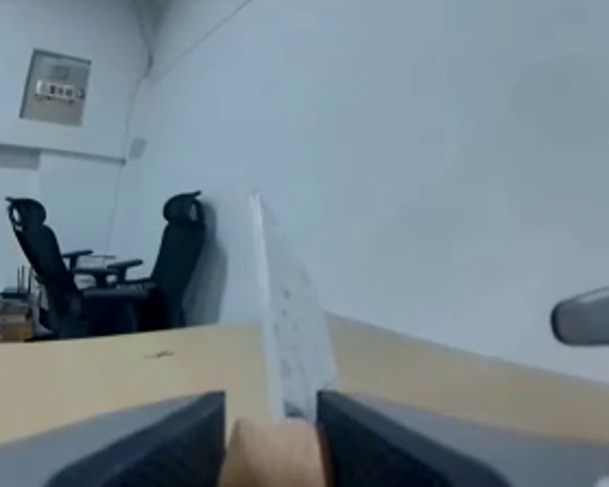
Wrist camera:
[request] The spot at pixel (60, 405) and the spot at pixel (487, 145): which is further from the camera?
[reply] Of the spot at pixel (60, 405) and the spot at pixel (487, 145), the one sitting further away is the spot at pixel (487, 145).
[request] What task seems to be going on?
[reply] A gripper seems to be handling a thin white upright object at a table.
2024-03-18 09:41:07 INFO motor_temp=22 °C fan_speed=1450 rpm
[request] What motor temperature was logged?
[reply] The logged motor temperature was 22 °C.
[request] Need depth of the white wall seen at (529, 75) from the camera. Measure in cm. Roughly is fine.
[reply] The white wall seen at (529, 75) appears at a camera distance of 63 centimetres.
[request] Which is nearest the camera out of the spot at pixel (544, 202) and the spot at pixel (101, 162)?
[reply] Of the spot at pixel (544, 202) and the spot at pixel (101, 162), the shallower in depth is the spot at pixel (544, 202).
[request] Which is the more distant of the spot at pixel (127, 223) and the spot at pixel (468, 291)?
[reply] Looking at the spot at pixel (127, 223) and the spot at pixel (468, 291), the one further back is the spot at pixel (127, 223).
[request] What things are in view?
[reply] Gripper jaws, thin white object, tabletop, black chairs, walls
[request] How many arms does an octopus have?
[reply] An octopus has eight arms.
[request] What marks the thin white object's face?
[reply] Small, faint grey marks
